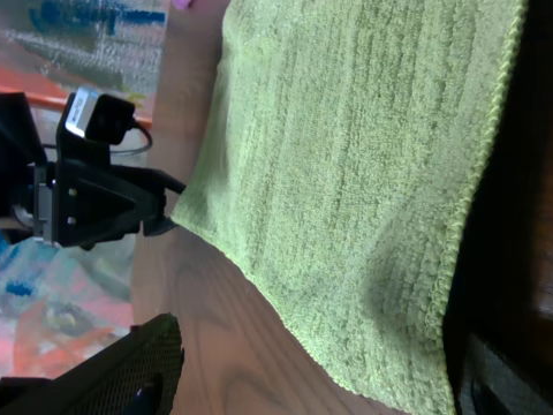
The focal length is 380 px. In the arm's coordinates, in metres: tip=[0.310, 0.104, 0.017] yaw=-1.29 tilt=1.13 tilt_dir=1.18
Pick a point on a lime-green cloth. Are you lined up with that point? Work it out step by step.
Lime-green cloth: at (362, 82)
Going straight down, the gripper lands at: (355, 338)
Gap right in the picture ≈ -0.019 m
Gap up in the picture ≈ 0.089 m
Picture right, in the arm's axes = (cos(yaw), sin(yaw)) = (cos(-1.29), sin(-1.29)) = (0.277, -0.961)
Picture up, in the arm's axes = (-sin(yaw), cos(yaw)) = (0.961, 0.277)
Move = gap right × picture right + gap up × picture up = -0.019 × (0.277, -0.961) + 0.089 × (0.961, 0.277) = (0.080, 0.043) m
Target = tip + move = (0.310, 0.104) + (0.080, 0.043) = (0.390, 0.147) m
Length of the move = √(0.080² + 0.043²) = 0.091 m
Lined up (within 0.02 m)? 0.091 ≥ 0.02, so no
